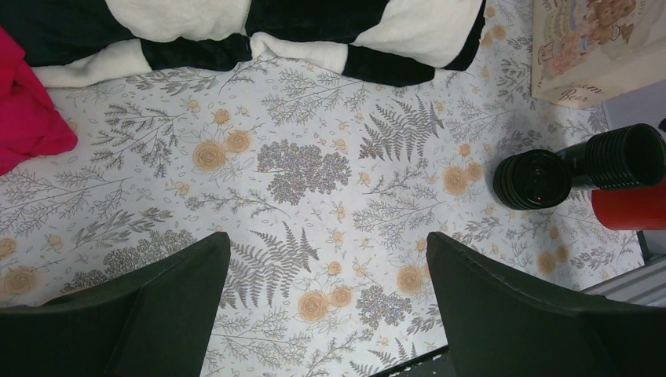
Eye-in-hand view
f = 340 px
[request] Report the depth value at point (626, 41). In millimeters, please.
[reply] 456mm
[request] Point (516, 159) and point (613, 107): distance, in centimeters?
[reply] 34cm
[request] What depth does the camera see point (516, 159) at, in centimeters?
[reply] 51cm
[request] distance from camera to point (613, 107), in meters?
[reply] 0.66m
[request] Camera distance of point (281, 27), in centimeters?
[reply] 41cm
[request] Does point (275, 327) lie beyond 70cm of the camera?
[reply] no
